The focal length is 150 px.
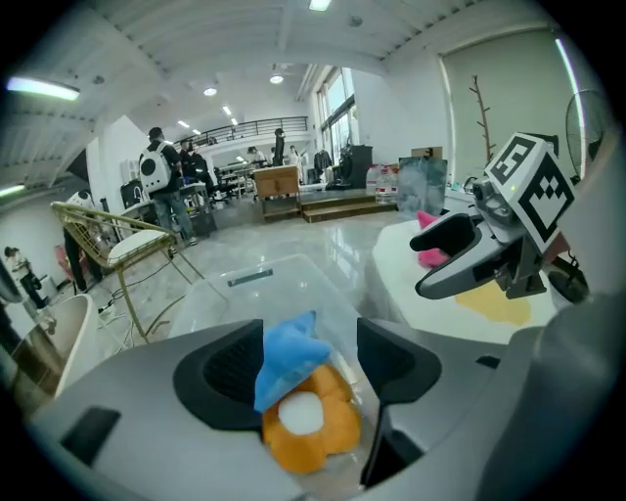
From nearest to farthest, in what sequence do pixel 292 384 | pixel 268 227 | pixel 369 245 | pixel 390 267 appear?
pixel 292 384 → pixel 390 267 → pixel 369 245 → pixel 268 227

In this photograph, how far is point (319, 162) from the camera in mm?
5976

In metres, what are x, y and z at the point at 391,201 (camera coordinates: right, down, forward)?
(1.329, -0.746, 2.199)

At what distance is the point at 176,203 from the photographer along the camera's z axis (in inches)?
56.32

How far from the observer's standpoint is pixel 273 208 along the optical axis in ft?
7.691

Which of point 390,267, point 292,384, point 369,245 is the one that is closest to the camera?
point 292,384

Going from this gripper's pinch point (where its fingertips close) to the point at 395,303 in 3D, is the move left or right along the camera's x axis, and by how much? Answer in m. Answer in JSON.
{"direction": "right", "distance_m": 0.206}

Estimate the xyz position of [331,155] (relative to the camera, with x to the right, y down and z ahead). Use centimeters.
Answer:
(87.7, -394.7, 576.8)

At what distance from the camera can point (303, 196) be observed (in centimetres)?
250.4

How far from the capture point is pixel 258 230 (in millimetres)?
1915

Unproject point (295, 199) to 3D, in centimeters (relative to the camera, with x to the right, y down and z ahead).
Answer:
(-24.4, -77.8, 235.7)

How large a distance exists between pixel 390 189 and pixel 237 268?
2.398 meters

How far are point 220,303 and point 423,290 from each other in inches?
22.88

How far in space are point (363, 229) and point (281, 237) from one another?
2.947 ft

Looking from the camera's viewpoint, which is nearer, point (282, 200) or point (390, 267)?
point (390, 267)

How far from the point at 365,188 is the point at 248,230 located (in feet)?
7.942

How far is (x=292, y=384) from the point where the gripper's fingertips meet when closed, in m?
0.316

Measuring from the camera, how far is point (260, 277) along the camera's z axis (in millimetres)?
527

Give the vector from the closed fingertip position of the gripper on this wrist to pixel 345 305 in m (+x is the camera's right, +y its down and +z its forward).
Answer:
(0.073, 0.084, 0.213)

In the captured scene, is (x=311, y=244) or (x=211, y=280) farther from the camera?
(x=311, y=244)

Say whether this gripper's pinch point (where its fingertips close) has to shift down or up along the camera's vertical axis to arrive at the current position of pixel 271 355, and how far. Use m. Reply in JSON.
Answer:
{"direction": "down", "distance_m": 0.195}

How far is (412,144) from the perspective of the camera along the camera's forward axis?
1.957 metres

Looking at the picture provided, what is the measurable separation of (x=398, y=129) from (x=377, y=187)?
138.7cm

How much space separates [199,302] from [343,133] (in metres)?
5.930

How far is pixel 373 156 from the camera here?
9.977ft

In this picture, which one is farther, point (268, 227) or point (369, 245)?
point (268, 227)

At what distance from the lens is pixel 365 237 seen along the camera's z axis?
1.364 metres
